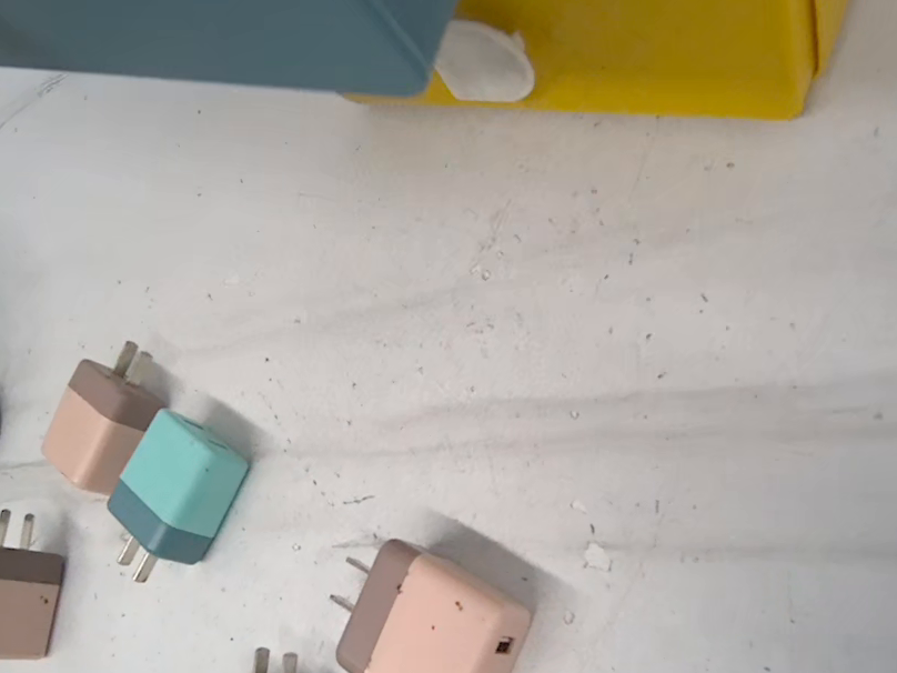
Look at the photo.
object width the teal plug at pixel (179,486):
44 mm
